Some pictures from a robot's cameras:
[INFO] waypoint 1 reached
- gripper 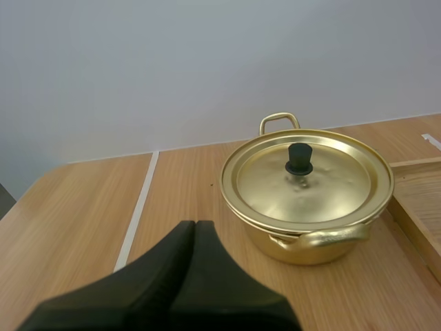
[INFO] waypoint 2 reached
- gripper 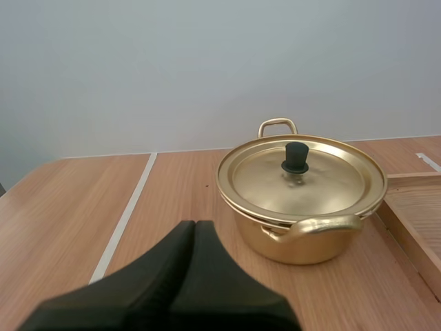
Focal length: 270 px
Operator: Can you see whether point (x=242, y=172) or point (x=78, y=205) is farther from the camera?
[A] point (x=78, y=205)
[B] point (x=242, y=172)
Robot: A
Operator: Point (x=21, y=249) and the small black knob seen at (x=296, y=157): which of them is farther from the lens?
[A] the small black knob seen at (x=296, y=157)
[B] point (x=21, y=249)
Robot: B
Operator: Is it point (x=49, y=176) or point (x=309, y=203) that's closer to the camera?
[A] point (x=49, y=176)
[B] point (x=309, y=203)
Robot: B
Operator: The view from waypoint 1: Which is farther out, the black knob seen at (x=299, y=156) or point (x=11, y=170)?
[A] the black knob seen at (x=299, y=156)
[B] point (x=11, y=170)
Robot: B
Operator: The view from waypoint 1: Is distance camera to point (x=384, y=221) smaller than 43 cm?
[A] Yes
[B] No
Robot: A
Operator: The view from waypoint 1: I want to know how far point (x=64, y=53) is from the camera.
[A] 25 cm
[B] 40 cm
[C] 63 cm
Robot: B
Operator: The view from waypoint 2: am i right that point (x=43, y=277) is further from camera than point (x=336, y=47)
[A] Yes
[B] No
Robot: B
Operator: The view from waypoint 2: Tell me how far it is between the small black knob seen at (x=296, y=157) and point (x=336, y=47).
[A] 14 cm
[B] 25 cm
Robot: B
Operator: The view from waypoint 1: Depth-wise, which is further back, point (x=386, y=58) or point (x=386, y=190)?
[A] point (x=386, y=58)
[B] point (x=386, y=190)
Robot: A
